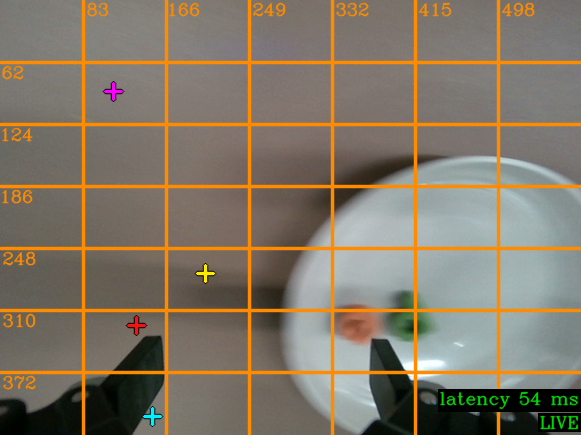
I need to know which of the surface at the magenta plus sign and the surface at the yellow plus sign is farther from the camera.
The surface at the yellow plus sign is farther.
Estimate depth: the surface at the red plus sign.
The depth is 22.3 centimeters.
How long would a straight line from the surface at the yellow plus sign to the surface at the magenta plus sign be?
That's roughly 11.3 centimeters.
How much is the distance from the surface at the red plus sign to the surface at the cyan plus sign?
About 7.5 centimeters, straight-line.
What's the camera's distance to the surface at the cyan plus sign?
24.7 centimeters, roughly.
